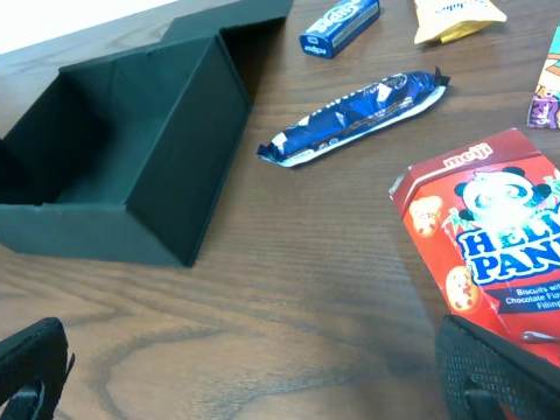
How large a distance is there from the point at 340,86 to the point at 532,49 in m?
0.14

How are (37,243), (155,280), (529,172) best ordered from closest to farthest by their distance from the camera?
(529,172) → (155,280) → (37,243)

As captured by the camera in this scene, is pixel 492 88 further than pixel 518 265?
Yes

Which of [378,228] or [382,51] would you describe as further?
[382,51]

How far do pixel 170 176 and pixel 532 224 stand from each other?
0.670ft

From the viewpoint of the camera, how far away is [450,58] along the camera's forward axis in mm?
324

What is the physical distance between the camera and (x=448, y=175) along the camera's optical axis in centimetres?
20.8

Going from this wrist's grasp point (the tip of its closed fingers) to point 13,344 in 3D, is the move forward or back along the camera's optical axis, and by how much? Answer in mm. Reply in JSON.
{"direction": "back", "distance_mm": 23}

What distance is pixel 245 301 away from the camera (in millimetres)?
245

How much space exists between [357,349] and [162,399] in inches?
4.69

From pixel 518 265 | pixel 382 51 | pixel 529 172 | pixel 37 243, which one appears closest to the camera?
pixel 518 265

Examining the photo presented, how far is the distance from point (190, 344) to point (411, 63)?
0.29 meters

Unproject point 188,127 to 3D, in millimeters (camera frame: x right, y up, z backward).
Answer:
(-68, 60, -273)

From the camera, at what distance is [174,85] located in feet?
1.22

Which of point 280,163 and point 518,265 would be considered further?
point 280,163

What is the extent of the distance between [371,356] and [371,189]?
0.369ft

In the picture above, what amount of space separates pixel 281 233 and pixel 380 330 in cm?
9.3

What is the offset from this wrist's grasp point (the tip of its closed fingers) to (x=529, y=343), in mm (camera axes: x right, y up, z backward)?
(104, -17, -59)

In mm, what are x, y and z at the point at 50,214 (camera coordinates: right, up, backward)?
(-161, -3, -251)

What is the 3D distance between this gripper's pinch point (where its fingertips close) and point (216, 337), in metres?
0.15

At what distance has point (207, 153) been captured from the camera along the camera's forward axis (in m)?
0.29

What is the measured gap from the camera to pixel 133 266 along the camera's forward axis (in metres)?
0.29

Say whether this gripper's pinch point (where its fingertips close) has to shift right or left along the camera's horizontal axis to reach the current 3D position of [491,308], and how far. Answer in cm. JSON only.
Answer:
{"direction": "right", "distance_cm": 9.7}

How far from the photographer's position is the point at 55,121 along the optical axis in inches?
14.56

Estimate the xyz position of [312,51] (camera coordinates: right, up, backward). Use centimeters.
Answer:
(3.2, 16.1, -38.8)

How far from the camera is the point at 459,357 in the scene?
0.09 meters

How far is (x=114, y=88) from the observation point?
0.38 meters
